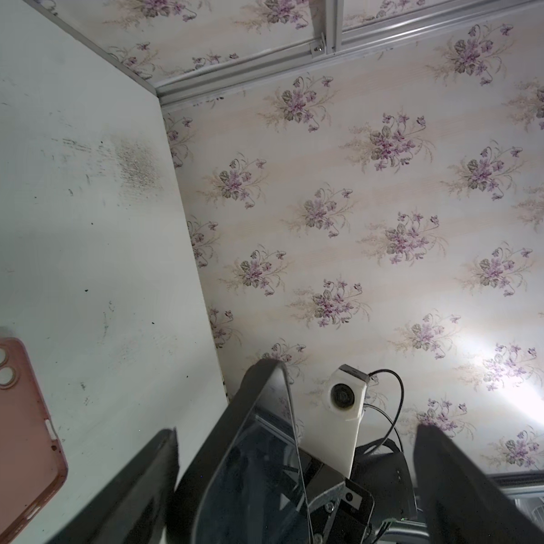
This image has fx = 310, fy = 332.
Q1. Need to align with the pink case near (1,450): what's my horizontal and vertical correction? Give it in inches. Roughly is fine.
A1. left 10 in, then down 6 in

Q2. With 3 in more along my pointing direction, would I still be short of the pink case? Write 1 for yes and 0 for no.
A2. 1

